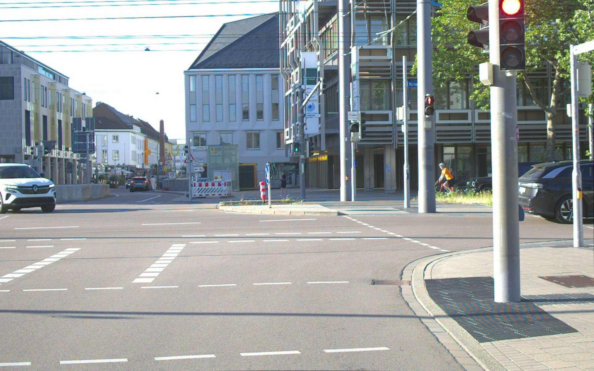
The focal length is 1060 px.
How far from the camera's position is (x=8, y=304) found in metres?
11.5

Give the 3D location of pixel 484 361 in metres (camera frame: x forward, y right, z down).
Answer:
(8.30, 1.48, 1.40)

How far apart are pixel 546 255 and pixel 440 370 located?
10.0 metres

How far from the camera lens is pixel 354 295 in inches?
486

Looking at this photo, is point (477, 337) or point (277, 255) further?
point (277, 255)

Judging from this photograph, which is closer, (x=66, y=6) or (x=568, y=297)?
(x=568, y=297)

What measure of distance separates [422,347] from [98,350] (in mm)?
2691

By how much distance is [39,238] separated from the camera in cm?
2196

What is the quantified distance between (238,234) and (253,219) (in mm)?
4293

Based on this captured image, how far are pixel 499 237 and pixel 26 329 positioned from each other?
13883 millimetres

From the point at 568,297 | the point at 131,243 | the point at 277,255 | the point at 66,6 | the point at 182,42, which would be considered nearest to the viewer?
the point at 568,297

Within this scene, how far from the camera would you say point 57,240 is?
21.5m

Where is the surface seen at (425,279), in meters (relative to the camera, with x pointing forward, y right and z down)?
(14.01, 1.72, 1.29)

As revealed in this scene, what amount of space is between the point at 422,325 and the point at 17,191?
25186mm

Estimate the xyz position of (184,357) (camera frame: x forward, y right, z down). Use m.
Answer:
(8.50, -0.89, 1.40)

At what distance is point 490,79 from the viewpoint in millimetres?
67501

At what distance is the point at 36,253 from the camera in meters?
18.5

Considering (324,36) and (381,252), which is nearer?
(381,252)

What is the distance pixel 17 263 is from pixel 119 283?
383cm

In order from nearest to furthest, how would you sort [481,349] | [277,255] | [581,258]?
[481,349] → [581,258] → [277,255]

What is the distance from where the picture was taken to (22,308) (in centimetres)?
1115

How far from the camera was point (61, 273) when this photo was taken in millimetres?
14968

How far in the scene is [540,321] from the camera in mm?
10100
